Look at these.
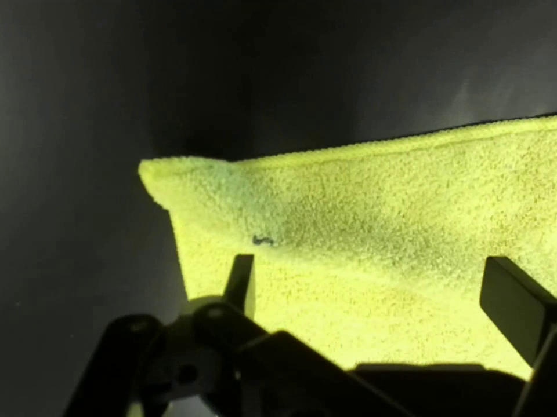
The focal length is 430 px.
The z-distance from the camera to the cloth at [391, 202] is 19.8 centimetres.
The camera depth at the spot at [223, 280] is 20.4 centimetres.
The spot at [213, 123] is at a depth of 17.4 centimetres.
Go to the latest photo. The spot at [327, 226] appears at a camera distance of 19.4 centimetres.
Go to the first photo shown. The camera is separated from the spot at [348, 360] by 23.3 centimetres.
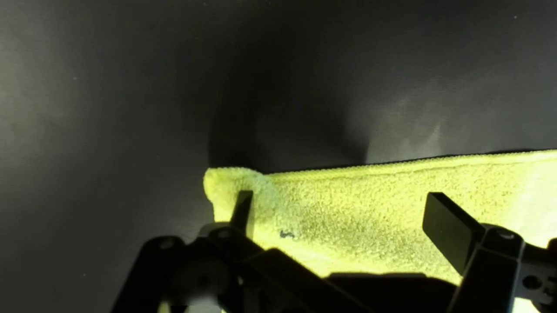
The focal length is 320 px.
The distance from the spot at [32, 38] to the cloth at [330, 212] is 17.1 centimetres.
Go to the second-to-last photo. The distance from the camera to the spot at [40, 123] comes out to 16.8 centimetres.
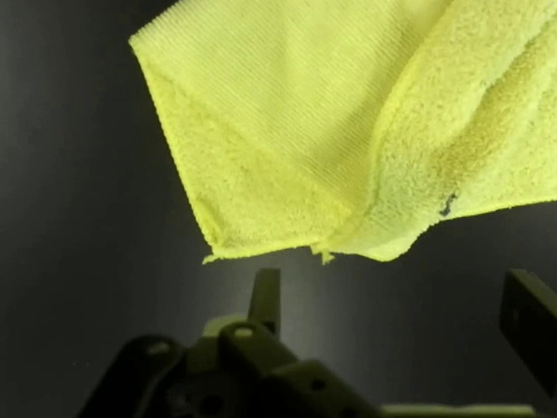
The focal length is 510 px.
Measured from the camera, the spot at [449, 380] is 28.9 centimetres away.
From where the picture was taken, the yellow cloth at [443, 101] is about 17.2 centimetres away.
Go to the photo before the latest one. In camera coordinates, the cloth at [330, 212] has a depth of 18.9 centimetres.
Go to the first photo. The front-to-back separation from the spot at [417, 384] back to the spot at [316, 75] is 8.0 centimetres.
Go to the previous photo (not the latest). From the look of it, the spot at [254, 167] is 18.0 centimetres from the camera.
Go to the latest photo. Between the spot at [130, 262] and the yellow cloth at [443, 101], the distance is 16.4 centimetres.
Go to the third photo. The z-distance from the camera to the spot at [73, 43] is 21.3 centimetres.
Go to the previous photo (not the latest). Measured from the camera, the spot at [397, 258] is 19.8 centimetres away.
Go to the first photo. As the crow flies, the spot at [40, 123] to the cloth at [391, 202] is 15.1 centimetres.
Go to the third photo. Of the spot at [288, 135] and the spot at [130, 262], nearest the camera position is the spot at [288, 135].
